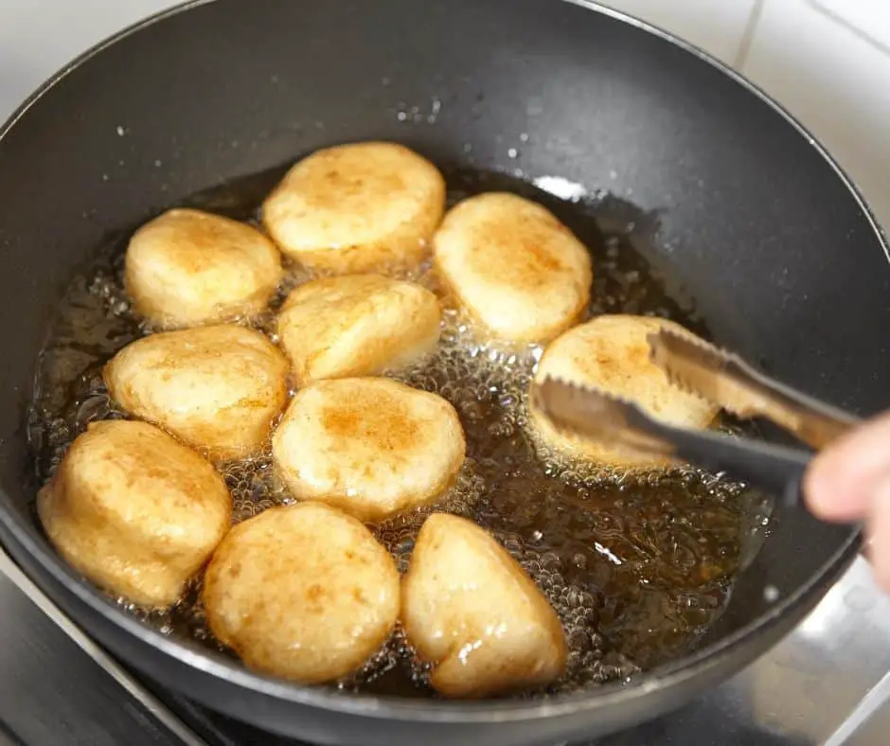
Give an estimate of the distance between the round fried dough ball at (135,511) and the metal tongs at (703,445). Round it. Reply in plain English.
Answer: Straight-line distance, the round fried dough ball at (135,511) to the metal tongs at (703,445): 0.19 m.
Does the camera see the metal tongs from a shorter distance than the round fried dough ball at (135,511)? (yes/no)
Answer: yes
How far apart, point to point, are the point at (3,377) and the point at (494,568)? Round it. Reply in plain English.
Answer: The vector from the point at (3,377) to the point at (494,568) has a length of 0.19 m.
Tell me how far into the scene the point at (494,568) sits, measured from the camera. Round it. Reply in plain English.
Answer: The distance between the lens and the point at (494,568) is 0.49 m.
The point at (160,433) is how far from the camera? Round it. Reply in plain English.
Answer: Judging by eye, the point at (160,433) is 0.53 m from the camera.
How far away does the point at (3,377) sit from the point where this was shot? Round it. Reply in plain English.
Answer: The point at (3,377) sits 0.54 m from the camera.
Give the depth of the point at (481,416) relative to the camera. Round it. Reply in plain English.
Answer: The camera is separated from the point at (481,416) by 0.57 m.
What's the 3D distance the point at (160,433) to the point at (481,416)? Round it. Reply in plain English.
Answer: In the real scene, the point at (160,433) and the point at (481,416) are separated by 0.12 m, point to point.
